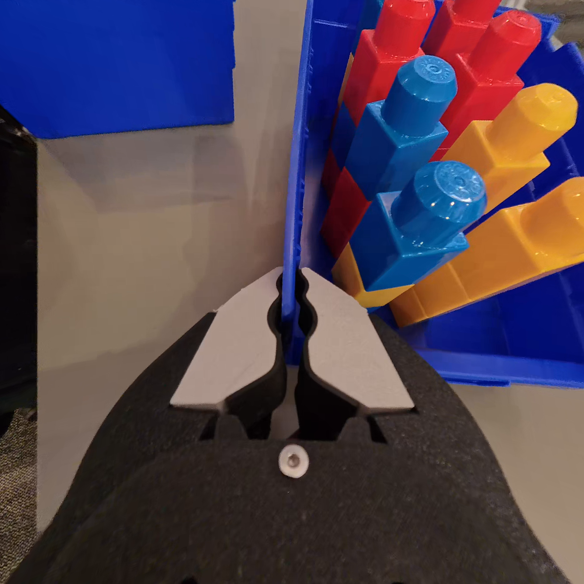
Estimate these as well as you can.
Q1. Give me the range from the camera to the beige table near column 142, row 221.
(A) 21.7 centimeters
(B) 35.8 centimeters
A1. A

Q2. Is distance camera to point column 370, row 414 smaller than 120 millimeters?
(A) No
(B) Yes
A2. B

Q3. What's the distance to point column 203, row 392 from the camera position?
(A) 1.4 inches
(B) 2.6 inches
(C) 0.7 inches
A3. B

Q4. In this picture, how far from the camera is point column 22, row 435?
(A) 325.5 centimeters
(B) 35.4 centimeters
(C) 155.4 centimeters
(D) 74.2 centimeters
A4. D

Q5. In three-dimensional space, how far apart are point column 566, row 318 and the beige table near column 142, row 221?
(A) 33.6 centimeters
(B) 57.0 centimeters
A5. A

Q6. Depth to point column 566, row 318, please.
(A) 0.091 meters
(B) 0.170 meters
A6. B

